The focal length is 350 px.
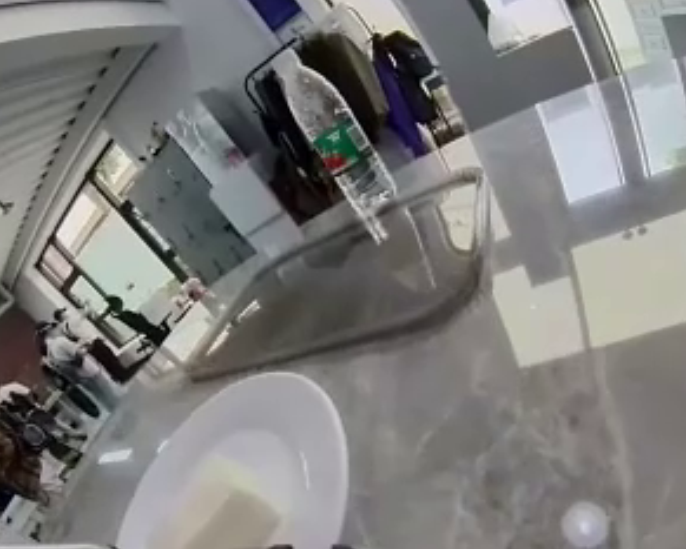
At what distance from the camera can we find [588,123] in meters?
0.36

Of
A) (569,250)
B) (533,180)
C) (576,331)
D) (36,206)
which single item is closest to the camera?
(576,331)

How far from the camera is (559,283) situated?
19.2 centimetres

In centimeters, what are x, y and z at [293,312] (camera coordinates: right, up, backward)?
(-5.1, -3.8, -36.7)

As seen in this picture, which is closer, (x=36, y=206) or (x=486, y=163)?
(x=486, y=163)

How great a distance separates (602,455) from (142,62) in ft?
13.60

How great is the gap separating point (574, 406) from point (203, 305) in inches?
25.81

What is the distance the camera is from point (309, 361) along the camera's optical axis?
26.7 cm

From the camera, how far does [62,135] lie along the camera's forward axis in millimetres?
3312

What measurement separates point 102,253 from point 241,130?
8.751 ft

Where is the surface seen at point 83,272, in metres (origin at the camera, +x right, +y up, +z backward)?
(-3.553, 0.202, -4.259)

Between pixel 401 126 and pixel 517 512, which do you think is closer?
pixel 517 512

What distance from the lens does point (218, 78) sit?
303.2 cm

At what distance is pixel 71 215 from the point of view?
13.215ft

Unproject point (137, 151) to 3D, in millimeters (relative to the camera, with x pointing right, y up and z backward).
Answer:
(-2104, 1389, -3461)

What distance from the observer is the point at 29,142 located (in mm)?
2829

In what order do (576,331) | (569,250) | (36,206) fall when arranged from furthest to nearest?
(36,206), (569,250), (576,331)

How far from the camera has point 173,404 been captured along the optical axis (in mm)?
362

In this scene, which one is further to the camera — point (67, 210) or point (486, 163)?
point (67, 210)

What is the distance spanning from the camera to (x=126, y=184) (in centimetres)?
385.2

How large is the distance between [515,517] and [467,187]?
1.100 ft

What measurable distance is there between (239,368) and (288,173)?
286.4 centimetres

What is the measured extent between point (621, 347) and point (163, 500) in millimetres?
243
